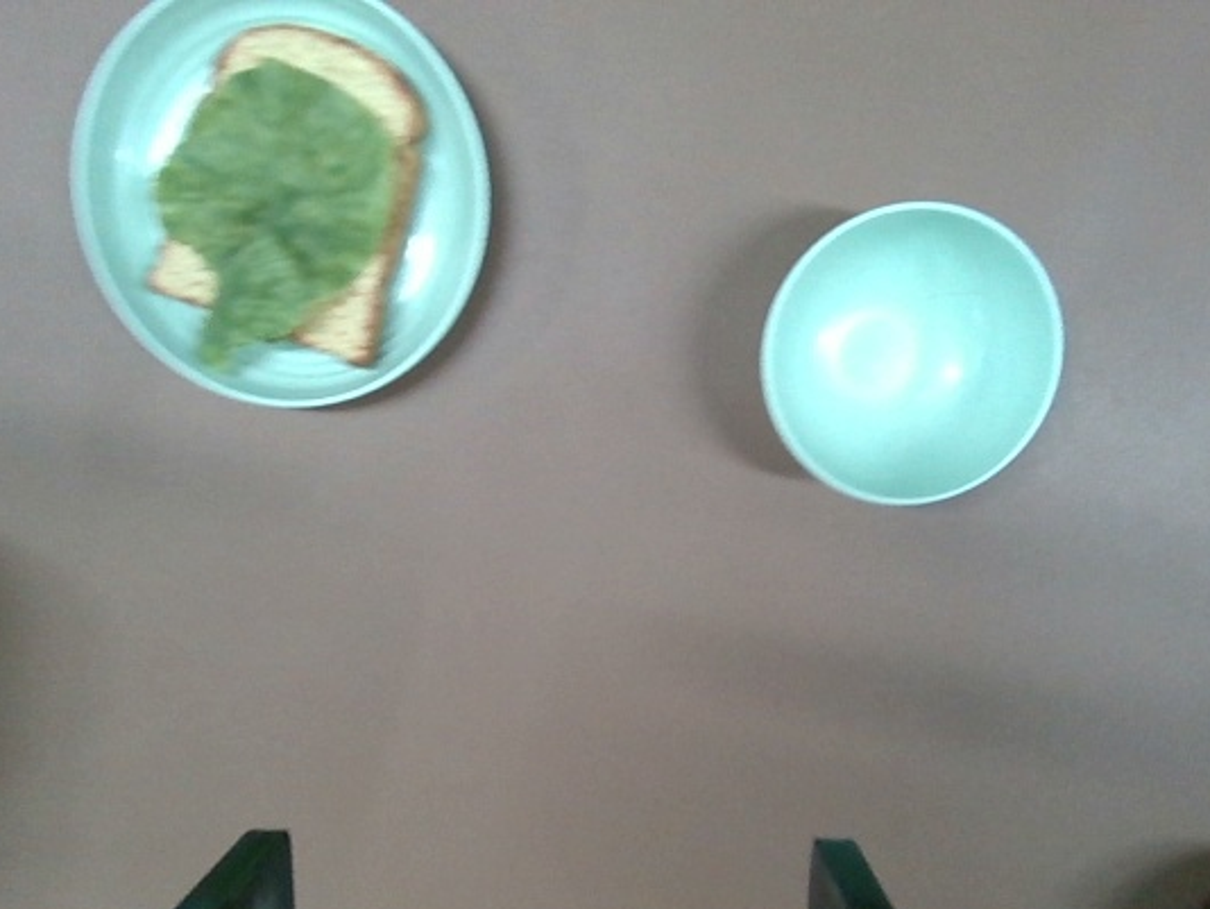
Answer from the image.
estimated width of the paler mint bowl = 14 cm
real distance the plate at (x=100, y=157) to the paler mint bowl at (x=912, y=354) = 41 cm
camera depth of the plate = 42 cm
